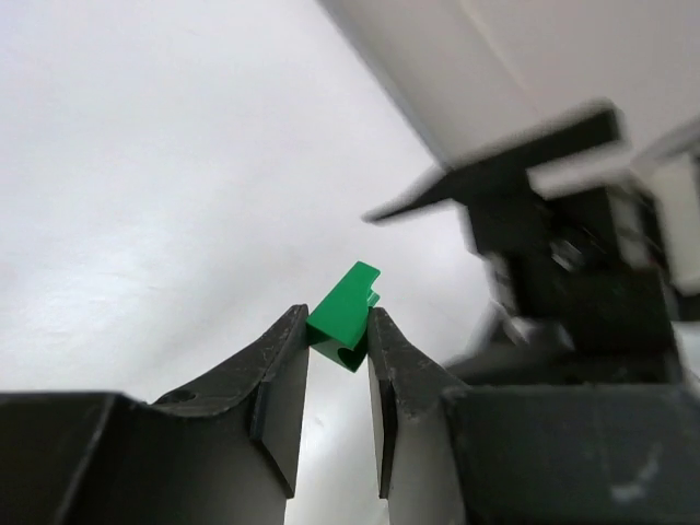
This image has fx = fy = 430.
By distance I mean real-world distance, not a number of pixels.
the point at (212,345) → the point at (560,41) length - 61.0 cm
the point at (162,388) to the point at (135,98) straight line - 27.5 cm
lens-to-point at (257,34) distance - 54.7 cm
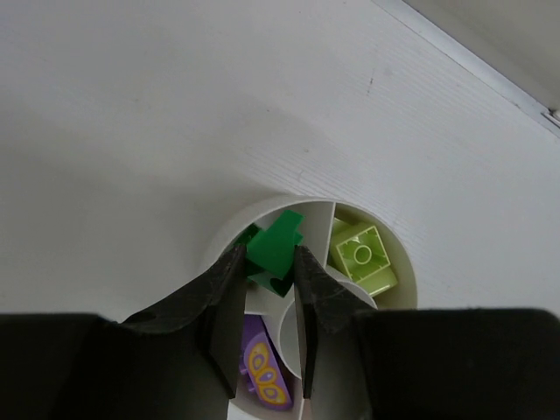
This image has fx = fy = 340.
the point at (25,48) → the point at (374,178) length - 29.1 cm
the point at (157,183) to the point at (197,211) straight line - 3.8 cm
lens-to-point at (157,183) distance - 27.1 cm
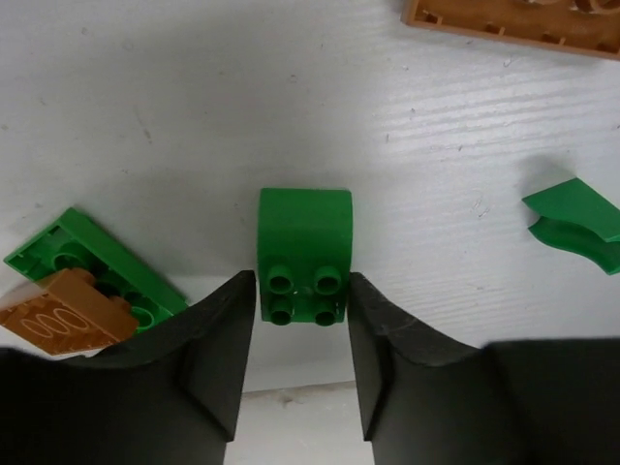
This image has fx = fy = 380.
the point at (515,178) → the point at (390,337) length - 8.4 cm
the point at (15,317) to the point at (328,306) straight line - 12.5 cm
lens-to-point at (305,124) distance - 11.9 cm
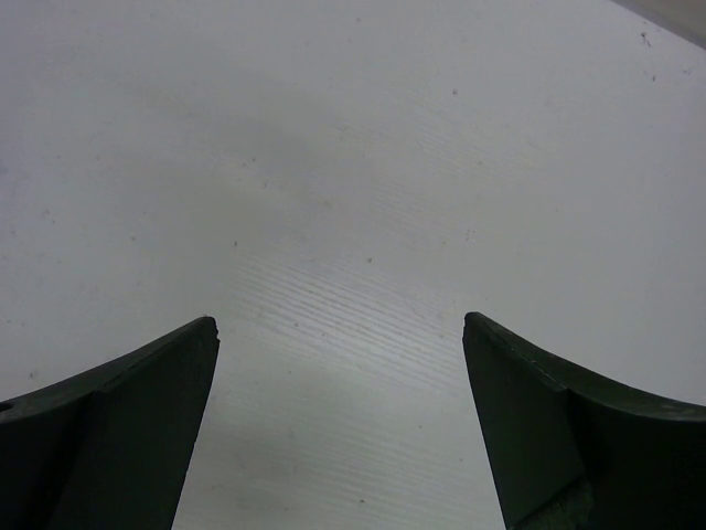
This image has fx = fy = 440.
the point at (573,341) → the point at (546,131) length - 16.6 cm
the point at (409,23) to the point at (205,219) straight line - 22.3 cm
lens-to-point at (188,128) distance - 28.4 cm
